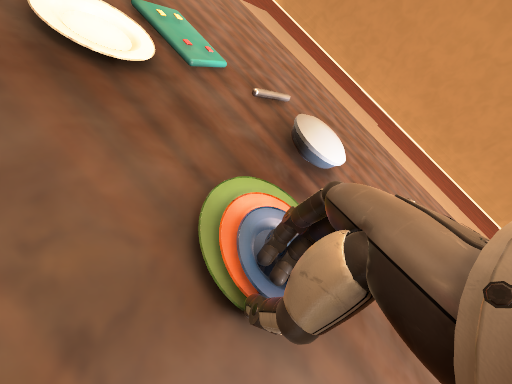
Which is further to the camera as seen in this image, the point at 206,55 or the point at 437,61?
the point at 437,61

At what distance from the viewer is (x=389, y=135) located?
5117 millimetres

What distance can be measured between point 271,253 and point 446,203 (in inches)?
217.07

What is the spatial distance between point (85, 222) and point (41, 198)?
2.5 centimetres

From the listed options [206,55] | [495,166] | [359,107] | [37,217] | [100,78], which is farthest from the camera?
[495,166]

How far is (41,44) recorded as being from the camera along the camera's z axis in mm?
182

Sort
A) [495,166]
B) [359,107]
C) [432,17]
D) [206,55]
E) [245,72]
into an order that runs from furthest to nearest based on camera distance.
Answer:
[495,166], [432,17], [359,107], [245,72], [206,55]

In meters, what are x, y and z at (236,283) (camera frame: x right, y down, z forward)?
(-0.012, 0.056, 0.139)

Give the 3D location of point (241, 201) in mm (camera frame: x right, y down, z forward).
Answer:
(-11, 8, 181)

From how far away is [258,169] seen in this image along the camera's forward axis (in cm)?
25.1

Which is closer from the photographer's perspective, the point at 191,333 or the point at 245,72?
the point at 191,333

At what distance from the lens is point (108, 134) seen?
0.170 metres

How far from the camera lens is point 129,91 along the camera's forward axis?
208 millimetres

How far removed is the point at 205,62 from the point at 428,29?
26.959 feet

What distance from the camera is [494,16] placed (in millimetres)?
5275

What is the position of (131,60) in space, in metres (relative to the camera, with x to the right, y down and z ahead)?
(-0.117, -0.124, 0.215)

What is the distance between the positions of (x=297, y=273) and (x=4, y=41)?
0.834 feet

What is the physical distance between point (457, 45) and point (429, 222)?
27.677 feet

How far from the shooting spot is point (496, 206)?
664.5 centimetres

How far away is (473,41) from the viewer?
5587 mm

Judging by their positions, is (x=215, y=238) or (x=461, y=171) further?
(x=461, y=171)

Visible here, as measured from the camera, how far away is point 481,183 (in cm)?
660.3

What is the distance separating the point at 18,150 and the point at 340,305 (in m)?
0.183
